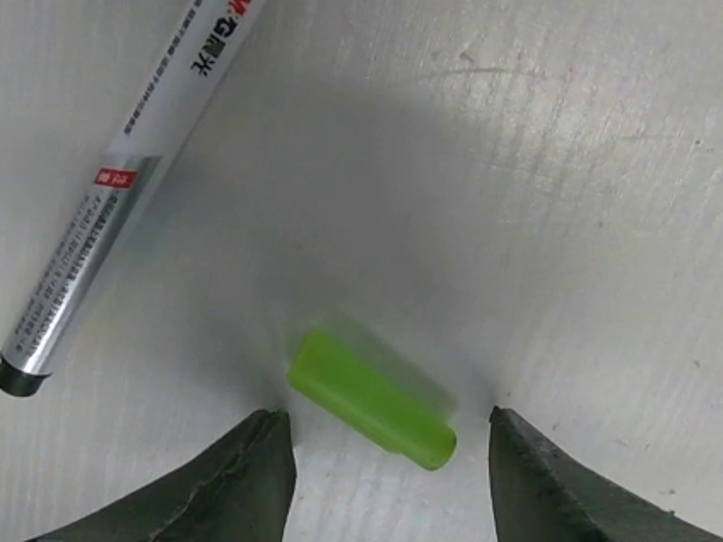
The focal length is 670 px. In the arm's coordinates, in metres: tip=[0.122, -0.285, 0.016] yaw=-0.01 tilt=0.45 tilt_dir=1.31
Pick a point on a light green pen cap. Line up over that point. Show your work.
Light green pen cap: pixel (327, 370)
Spot straight below the gripper: (387, 423)
Error right in the picture ≈ -0.012 m
Error up in the picture ≈ 0.015 m
Picture right, in the arm's axes = (cos(yaw), sin(yaw)) = (cos(-0.01), sin(-0.01)) = (1.000, -0.010)
Picture up, in the arm's axes = (-sin(yaw), cos(yaw)) = (0.010, 1.000)
Move = error right × picture right + error up × picture up = -0.012 × (1.000, -0.010) + 0.015 × (0.010, 1.000) = (-0.012, 0.015) m
Goal = tip + move = (0.122, -0.285) + (-0.012, 0.015) = (0.110, -0.270) m
Distance to move = √((-0.012)² + 0.015²) = 0.019 m
Lined up before moving (within 0.02 m)? 0.019 < 0.02, so yes
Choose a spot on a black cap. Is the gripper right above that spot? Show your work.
Black cap: pixel (16, 382)
Spot straight below the gripper: (387, 423)
Error right in the picture ≈ -0.074 m
Error up in the picture ≈ 0.017 m
Picture right, in the arm's axes = (cos(yaw), sin(yaw)) = (cos(-0.01), sin(-0.01)) = (1.000, -0.010)
Picture up, in the arm's axes = (-sin(yaw), cos(yaw)) = (0.010, 1.000)
Move = error right × picture right + error up × picture up = -0.074 × (1.000, -0.010) + 0.017 × (0.010, 1.000) = (-0.074, 0.018) m
Goal = tip + move = (0.122, -0.285) + (-0.074, 0.018) = (0.048, -0.267) m
Distance to move = √((-0.074)² + 0.018²) = 0.076 m
Lined up (within 0.02 m)? 0.076 ≥ 0.02, so no
